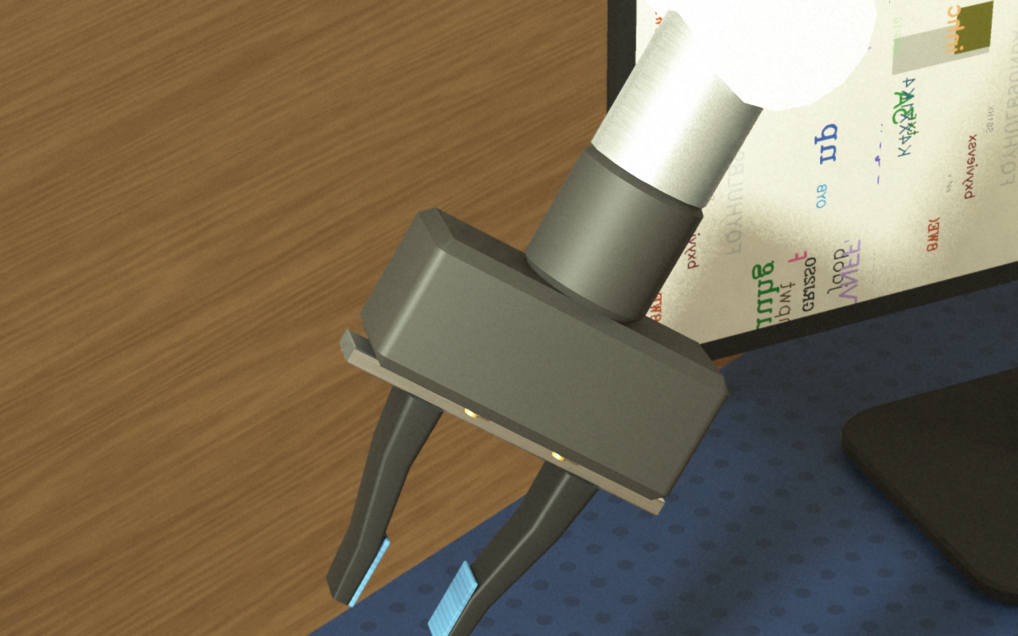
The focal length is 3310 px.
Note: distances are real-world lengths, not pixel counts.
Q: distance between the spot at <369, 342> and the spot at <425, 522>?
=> 2.12m.
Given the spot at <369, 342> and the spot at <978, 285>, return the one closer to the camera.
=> The spot at <369, 342>.
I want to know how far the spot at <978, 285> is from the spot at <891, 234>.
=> 0.06m.
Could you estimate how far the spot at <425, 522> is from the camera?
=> 3.22m.
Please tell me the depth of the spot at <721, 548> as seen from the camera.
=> 1.59m.
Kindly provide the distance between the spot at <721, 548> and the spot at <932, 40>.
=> 0.28m.
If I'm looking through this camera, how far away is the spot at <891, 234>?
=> 1.51m.
